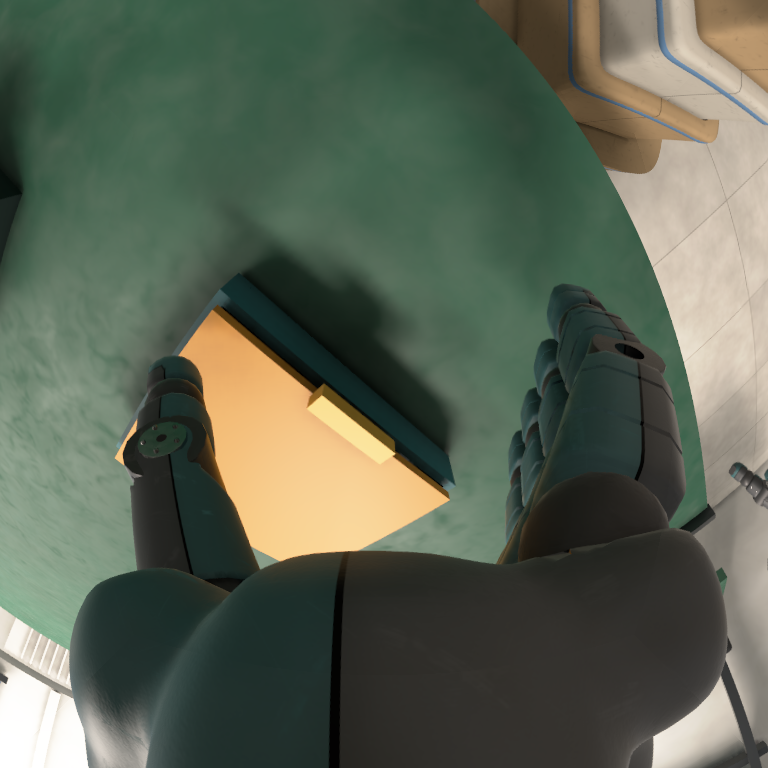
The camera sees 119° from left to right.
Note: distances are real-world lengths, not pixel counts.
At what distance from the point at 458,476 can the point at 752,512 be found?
293.9 cm

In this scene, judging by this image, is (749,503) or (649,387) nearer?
(649,387)

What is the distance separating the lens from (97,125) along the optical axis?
15.3cm

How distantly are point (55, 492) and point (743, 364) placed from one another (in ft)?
7.746

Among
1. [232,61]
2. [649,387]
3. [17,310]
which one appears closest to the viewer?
[649,387]

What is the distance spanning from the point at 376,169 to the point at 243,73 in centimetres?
10.5

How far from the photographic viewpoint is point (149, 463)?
3.82 inches

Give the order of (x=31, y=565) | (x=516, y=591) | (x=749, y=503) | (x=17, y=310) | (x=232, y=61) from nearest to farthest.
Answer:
(x=516, y=591)
(x=232, y=61)
(x=17, y=310)
(x=31, y=565)
(x=749, y=503)

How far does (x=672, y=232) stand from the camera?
0.903m

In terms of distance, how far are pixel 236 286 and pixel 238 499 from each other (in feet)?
0.527

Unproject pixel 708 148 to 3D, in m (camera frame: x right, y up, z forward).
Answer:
(1.101, 0.799, 0.725)

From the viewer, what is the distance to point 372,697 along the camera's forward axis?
2.0cm

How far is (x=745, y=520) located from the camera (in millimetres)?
1588

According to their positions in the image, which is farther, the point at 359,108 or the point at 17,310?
the point at 17,310

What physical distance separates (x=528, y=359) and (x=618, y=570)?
0.818 feet

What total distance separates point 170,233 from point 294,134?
10.3cm

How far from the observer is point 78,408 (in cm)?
27.4

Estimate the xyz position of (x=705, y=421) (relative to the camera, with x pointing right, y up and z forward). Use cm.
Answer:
(162.3, -18.9, 137.0)

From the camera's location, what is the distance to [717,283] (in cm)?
99.0

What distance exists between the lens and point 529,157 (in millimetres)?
187

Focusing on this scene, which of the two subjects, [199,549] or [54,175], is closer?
[199,549]

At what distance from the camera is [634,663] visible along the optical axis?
0.024 metres

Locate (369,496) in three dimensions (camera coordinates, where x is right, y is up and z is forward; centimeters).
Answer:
(-1.1, -8.2, 26.3)
